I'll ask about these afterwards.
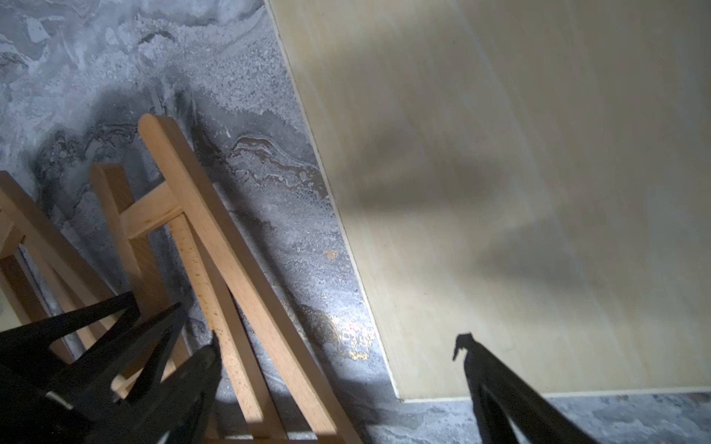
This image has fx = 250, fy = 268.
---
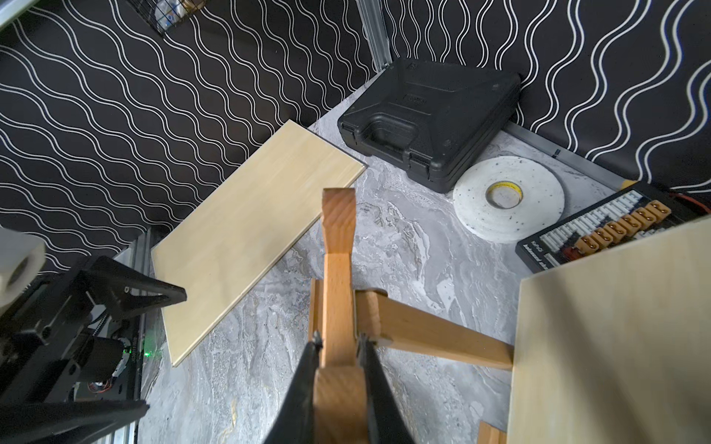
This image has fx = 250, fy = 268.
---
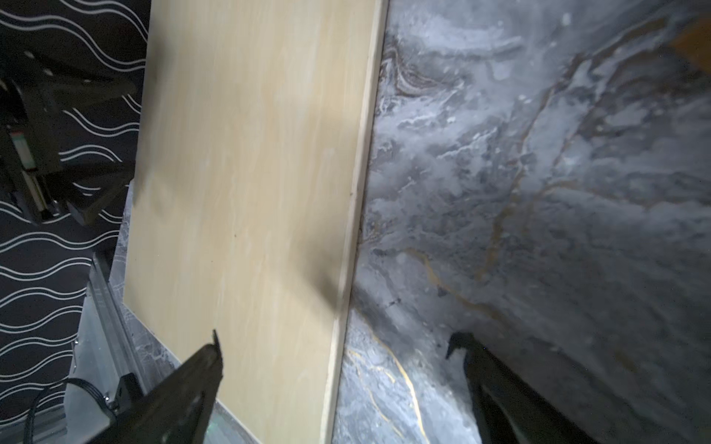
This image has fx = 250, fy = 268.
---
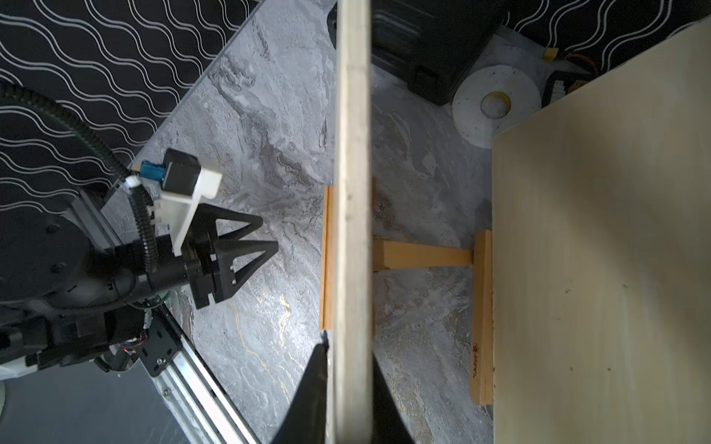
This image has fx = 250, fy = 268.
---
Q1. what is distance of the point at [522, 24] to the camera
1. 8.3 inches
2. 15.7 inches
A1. 2

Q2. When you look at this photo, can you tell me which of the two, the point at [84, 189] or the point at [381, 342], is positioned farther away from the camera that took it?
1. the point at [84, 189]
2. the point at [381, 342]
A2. 1

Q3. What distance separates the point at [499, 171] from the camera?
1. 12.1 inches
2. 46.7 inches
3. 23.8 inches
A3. 1

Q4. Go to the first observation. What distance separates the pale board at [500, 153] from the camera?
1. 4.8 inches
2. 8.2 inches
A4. 1

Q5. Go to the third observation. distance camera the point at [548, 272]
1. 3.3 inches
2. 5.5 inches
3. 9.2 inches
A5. 1

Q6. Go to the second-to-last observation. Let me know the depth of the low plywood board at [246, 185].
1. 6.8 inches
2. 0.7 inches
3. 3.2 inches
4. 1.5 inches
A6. 1

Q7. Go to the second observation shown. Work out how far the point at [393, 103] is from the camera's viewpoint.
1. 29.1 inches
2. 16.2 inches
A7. 2

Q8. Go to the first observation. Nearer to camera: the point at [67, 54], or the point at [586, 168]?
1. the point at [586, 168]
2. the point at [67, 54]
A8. 1

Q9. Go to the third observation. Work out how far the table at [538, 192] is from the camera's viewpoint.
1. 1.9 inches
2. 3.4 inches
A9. 2

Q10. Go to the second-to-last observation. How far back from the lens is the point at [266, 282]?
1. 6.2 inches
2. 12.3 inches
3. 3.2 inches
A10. 1

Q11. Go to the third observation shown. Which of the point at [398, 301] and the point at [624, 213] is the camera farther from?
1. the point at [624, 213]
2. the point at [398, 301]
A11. 2

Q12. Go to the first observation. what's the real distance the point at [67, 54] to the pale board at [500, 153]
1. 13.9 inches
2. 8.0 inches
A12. 1

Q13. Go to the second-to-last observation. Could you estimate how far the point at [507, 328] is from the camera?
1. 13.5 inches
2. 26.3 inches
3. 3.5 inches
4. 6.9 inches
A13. 3

